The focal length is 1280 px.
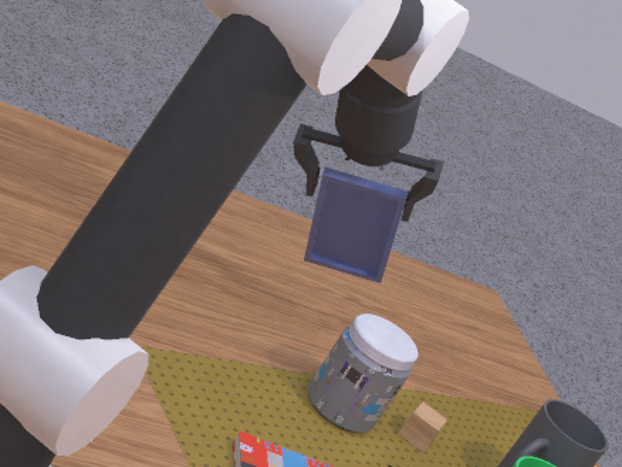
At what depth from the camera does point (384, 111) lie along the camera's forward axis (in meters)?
1.14

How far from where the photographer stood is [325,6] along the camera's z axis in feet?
2.57

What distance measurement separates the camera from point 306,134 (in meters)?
1.23

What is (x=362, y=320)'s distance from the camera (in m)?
1.27

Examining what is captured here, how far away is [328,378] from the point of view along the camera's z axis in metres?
1.26

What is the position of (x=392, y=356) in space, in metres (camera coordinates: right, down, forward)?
(0.079, 0.120, 1.238)

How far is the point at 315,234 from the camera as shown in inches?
52.89

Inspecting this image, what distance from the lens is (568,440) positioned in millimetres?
1250

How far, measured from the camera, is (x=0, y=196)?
132.5cm

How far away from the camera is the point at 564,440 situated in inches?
49.29
